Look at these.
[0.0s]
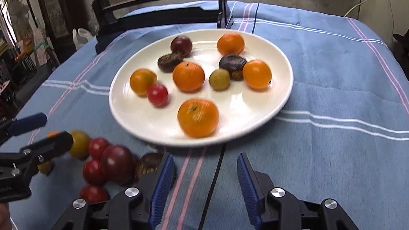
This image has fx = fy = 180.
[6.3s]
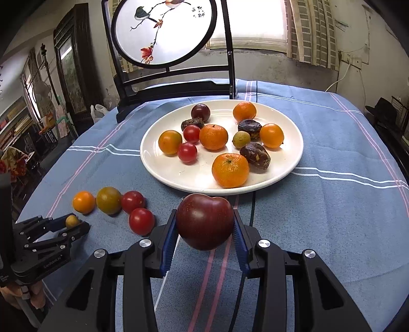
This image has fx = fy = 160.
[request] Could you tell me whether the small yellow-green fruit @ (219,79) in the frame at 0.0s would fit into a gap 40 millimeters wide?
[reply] yes
